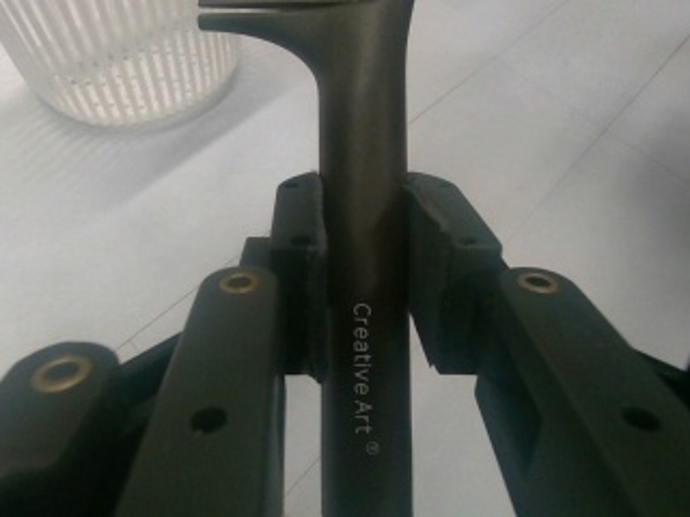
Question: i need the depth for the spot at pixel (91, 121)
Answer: Its depth is about 24.8 cm.

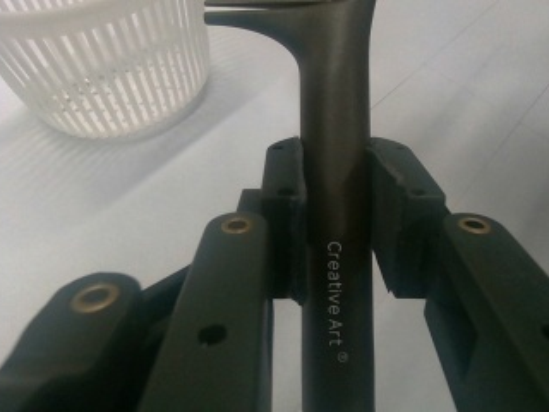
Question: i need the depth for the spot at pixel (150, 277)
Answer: Its depth is about 20.9 cm.

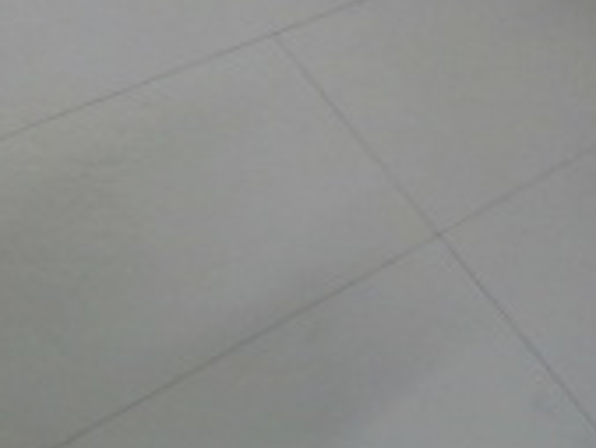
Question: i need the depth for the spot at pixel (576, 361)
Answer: Its depth is about 21.9 cm.

